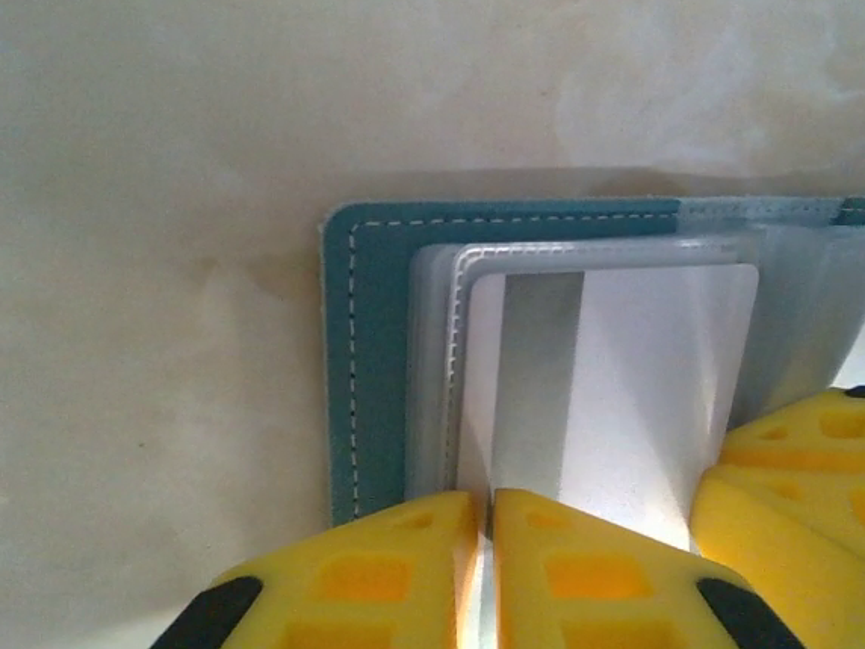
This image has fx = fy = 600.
- the white card seen at (635, 371) z distance from camera: 4 in
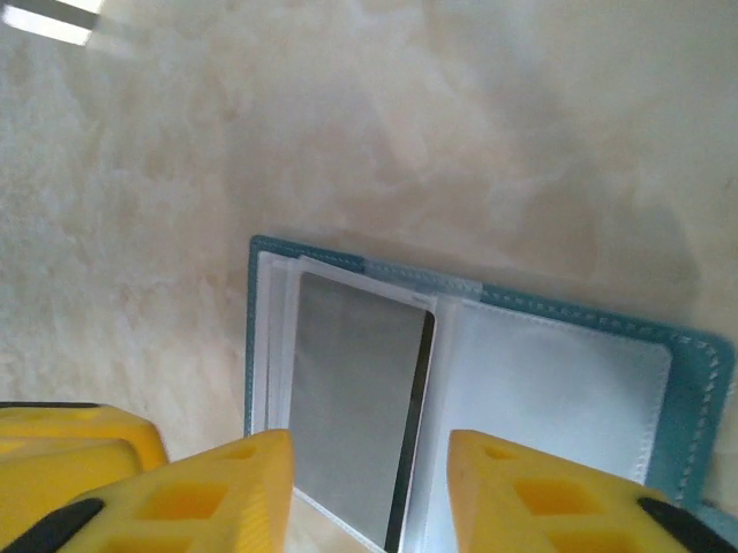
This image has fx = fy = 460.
- the flat grey card seen at (352, 403) z distance from camera: 6 in
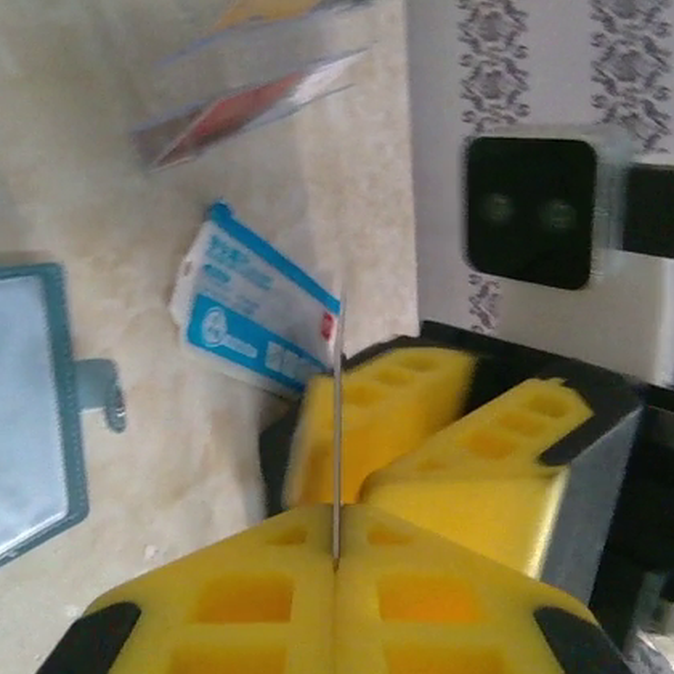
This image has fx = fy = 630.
- the blue-and-white card seen at (247, 318) z distance from camera: 14 in
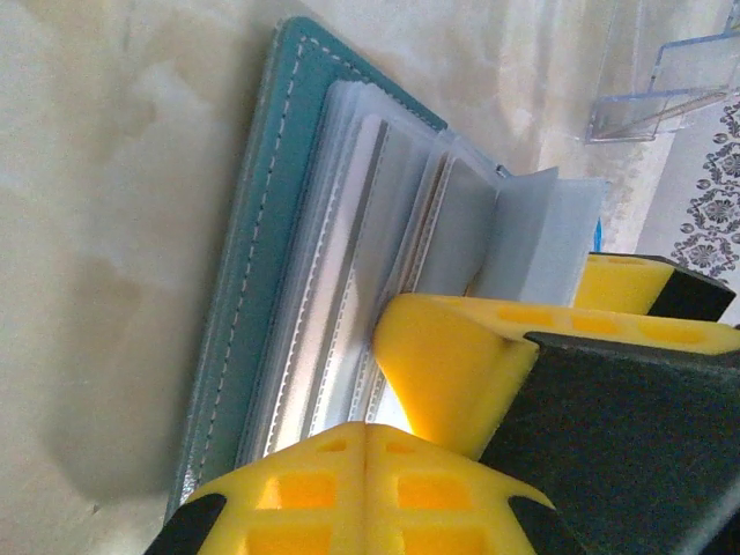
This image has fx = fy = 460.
- the card holder seen at (260, 266) z distance from camera: 3 in
